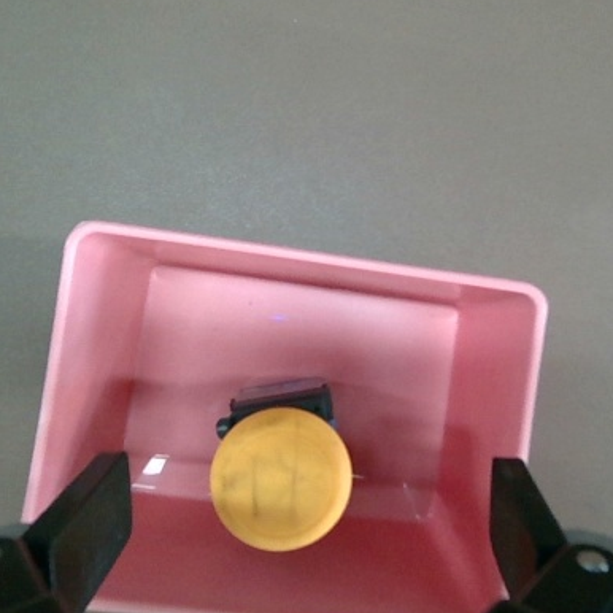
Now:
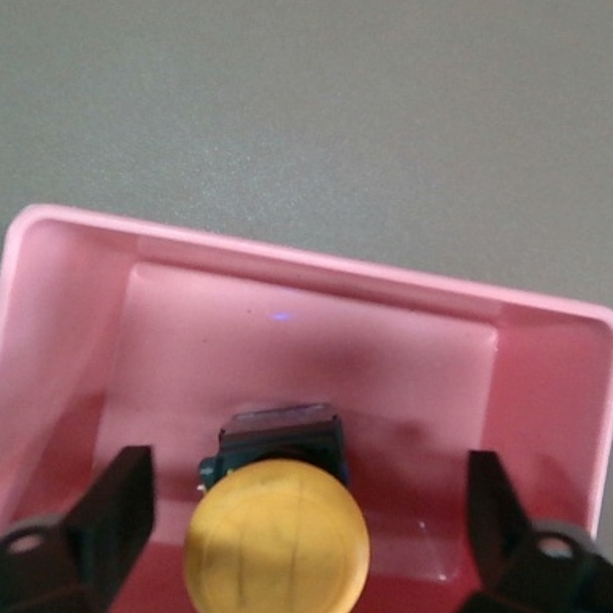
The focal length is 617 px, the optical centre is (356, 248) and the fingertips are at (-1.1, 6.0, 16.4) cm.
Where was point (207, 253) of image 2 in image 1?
[215, 255]
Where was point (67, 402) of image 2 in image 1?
[106, 385]
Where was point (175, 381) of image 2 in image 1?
[191, 364]
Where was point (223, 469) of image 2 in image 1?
[236, 421]
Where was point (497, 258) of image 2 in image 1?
[456, 249]
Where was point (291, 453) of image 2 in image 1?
[289, 405]
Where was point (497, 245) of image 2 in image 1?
[457, 239]
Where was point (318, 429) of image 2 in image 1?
[310, 394]
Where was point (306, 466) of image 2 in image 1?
[301, 412]
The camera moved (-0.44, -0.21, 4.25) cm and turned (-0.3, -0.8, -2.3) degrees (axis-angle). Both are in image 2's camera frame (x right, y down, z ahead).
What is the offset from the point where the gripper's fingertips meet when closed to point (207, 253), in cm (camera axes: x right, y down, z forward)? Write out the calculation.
Match in image 1: (215, 255)
Lens distortion: small
Corrected for the turn = (215, 255) rotated by (0.3, 0.8, 2.3) degrees = (224, 246)
Shift in x = 224 - 207 = 17 px
Pixels from centre = 224 - 356 = -132 px
Depth = (focal length * move right - pixels from centre * move ahead) / shift = (617 * (-0.44) - (-132) * 4.25) / 17 = (-271.48 - (-561)) / 17 = 289.52 / 17 = 17.0 cm
Right of the camera = (x - centre x) * depth / focal length = (207 - 356) * 17.0 / 617 = -4.1 cm
Down from the camera = (y - centre y) * depth / focal length = (253 - 248) * 17.0 / 617 = 0.1 cm
Offset = (right, down, depth) - fingertips = (-4.1, 0.1, 17.0) - (-1.1, 6.0, 16.4) = (-3.0, -5.9, 0.6) cm
Between the fingers? no
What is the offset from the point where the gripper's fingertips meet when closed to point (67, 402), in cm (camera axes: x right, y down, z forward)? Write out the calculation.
Match in image 1: (106, 385)
Lens distortion: small
Corrected for the turn = (106, 385) rotated by (0.3, 0.8, 2.3) degrees = (111, 371)
Shift in x = 111 - 67 = 44 px
Pixels from centre = 111 - 356 = -245 px
Depth = (focal length * move right - pixels from centre * move ahead) / shift = (617 * (-0.44) - (-245) * 4.25) / 44 = (-271.48 - (-1041.25)) / 44 = 769.77 / 44 = 17.5 cm
Right of the camera = (x - centre x) * depth / focal length = (67 - 356) * 17.5 / 617 = -8.2 cm
Down from the camera = (y - centre y) * depth / focal length = (402 - 248) * 17.5 / 617 = 4.4 cm
Offset = (right, down, depth) - fingertips = (-8.2, 4.4, 17.5) - (-1.1, 6.0, 16.4) = (-7.1, -1.6, 1.1) cm
Between the fingers? no
